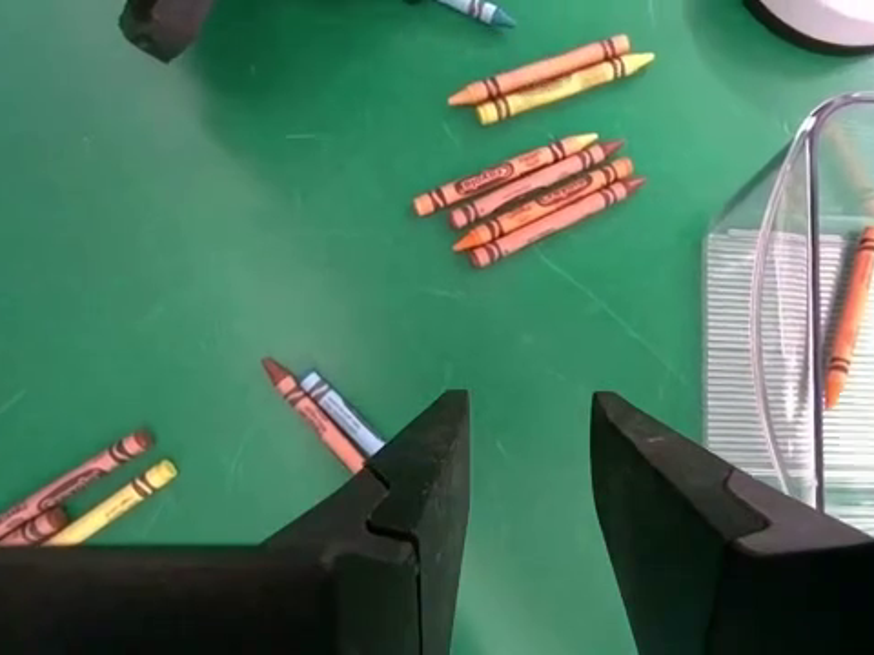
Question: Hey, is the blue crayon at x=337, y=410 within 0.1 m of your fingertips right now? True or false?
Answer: False

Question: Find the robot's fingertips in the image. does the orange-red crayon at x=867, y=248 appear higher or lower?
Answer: Higher

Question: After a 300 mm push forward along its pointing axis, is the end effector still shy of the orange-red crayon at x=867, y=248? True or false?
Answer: False

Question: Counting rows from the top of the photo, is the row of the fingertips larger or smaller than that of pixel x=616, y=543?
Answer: Smaller

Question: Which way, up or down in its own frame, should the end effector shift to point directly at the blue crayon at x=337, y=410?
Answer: Down

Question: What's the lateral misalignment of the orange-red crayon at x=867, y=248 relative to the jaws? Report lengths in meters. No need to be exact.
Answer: Right by 0.17 m

